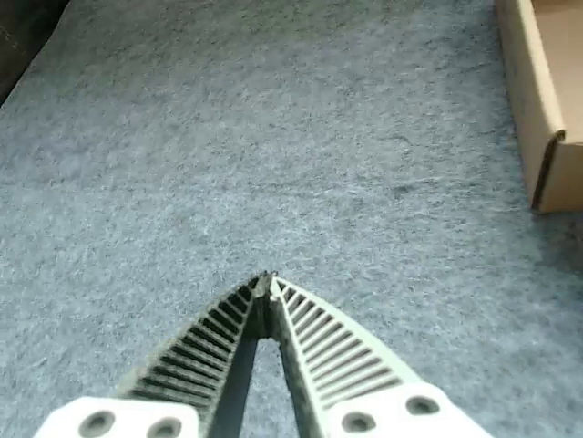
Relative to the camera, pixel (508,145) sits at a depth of 7.9 inches.
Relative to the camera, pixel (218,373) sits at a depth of 3.5 inches.
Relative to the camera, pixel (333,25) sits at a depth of 11.8 inches.
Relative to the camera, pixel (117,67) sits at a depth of 15.3 inches.
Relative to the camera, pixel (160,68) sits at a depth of 14.1 inches.
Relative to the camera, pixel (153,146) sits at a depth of 12.0 inches.
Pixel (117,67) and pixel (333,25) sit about 8.4 inches from each other.
